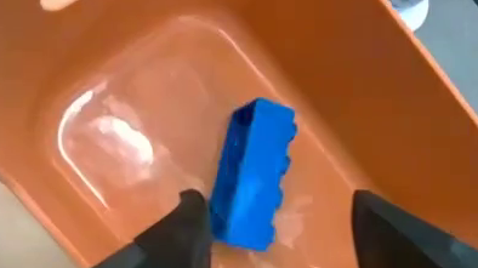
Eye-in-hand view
Robot, is the blue block under 20 cm from your finger tips? Answer: yes
Robot, is the orange bin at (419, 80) under 6 cm from your finger tips? Answer: no
